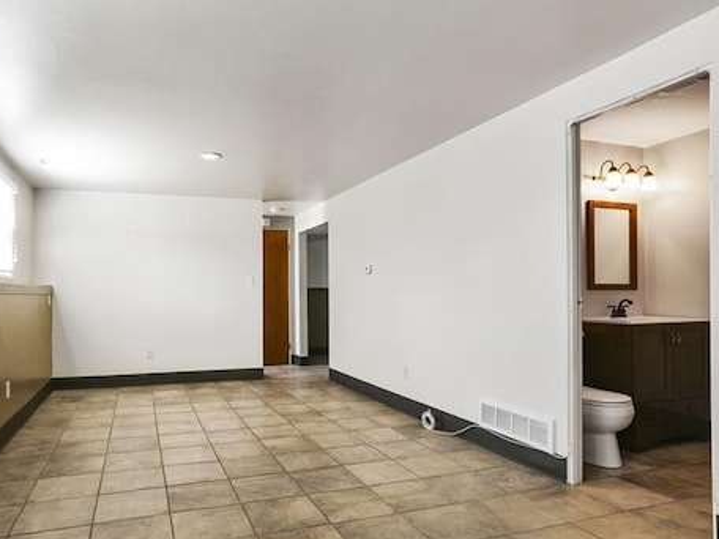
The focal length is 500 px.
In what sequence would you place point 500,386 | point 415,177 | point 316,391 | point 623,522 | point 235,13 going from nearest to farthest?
1. point 235,13
2. point 623,522
3. point 500,386
4. point 415,177
5. point 316,391

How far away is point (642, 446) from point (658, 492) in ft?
2.66

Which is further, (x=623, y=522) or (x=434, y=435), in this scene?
(x=434, y=435)

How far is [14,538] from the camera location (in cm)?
203

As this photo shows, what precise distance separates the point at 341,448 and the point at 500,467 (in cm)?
103

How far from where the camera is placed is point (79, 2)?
75.1 inches

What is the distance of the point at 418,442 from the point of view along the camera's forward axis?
3.66 meters

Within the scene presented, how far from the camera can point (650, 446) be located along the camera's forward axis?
3709 millimetres

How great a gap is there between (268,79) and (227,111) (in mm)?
555

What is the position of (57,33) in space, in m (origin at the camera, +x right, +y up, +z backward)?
(-1.34, 1.05, -2.13)

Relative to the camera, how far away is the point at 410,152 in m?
4.31

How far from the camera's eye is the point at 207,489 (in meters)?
2.65

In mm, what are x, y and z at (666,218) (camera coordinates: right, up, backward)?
(2459, 409, -4404)

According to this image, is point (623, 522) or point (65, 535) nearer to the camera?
point (65, 535)

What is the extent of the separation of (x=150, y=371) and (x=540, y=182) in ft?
15.3

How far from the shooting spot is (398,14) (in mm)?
2161

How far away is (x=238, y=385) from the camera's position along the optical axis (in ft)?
19.0

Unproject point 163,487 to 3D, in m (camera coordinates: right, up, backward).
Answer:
(-1.09, -1.21, -2.66)

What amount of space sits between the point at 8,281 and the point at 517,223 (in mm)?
4200

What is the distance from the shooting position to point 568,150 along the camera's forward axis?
9.73ft

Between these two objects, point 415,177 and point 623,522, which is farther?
point 415,177

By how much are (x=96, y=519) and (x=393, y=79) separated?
2714 millimetres

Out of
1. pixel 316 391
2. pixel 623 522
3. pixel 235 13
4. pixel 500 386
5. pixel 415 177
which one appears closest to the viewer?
pixel 235 13
